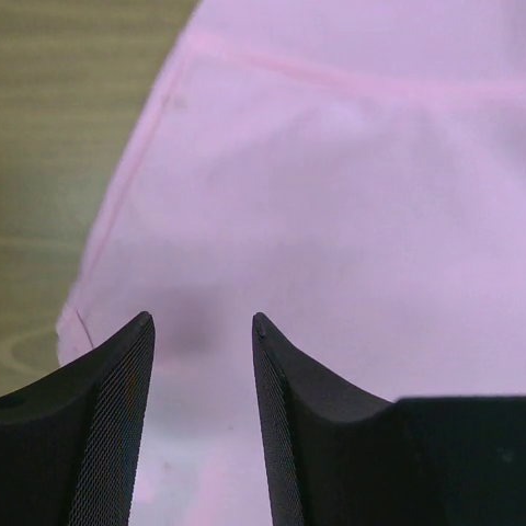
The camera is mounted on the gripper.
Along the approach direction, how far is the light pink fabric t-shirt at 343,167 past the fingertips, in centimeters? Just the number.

7.3

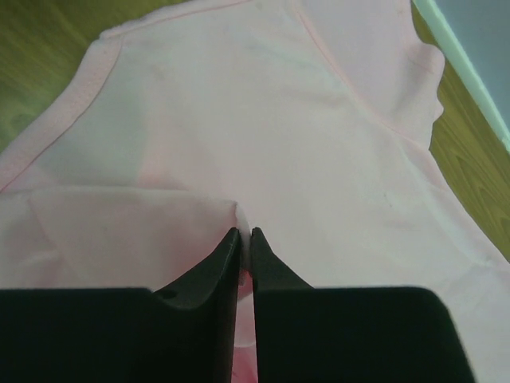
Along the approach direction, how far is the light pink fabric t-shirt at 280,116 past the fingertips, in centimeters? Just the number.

10.5

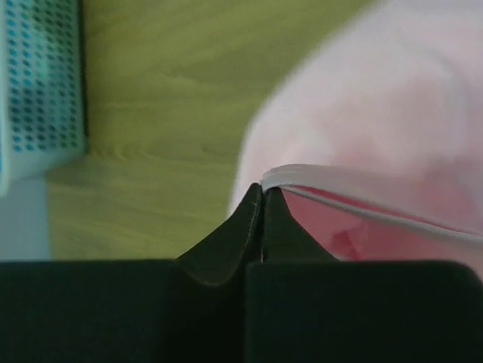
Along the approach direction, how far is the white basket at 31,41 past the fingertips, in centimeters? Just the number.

29.0

